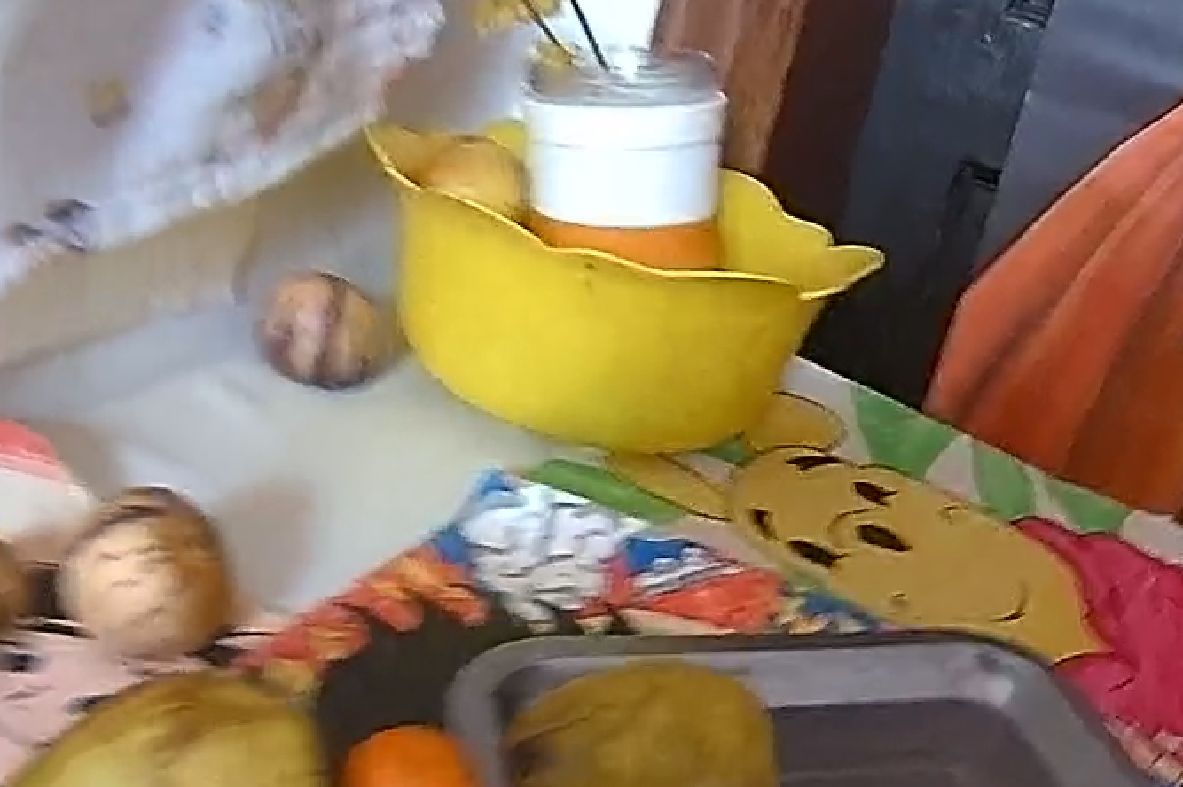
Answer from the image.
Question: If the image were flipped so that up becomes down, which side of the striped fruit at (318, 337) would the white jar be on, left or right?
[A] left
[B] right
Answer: [B] right

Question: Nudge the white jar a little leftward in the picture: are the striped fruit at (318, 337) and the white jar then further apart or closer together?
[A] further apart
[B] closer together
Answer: [B] closer together

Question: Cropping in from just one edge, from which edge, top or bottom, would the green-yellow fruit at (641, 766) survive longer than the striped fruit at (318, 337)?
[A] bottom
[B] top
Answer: [B] top

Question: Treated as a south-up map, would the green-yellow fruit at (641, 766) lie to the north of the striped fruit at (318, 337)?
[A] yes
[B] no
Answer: [A] yes

